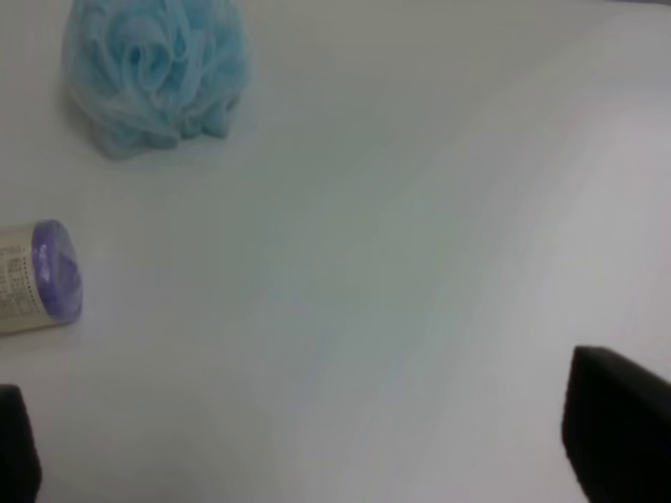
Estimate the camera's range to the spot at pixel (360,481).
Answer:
~0.357 metres
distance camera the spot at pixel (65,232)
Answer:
~0.398 metres
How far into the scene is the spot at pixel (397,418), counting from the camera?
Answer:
~0.377 metres
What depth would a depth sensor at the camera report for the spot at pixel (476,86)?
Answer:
~0.536 metres
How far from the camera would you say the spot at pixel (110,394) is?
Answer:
~0.380 metres
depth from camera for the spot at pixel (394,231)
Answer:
~0.452 metres
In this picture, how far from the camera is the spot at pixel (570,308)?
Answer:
~0.422 metres
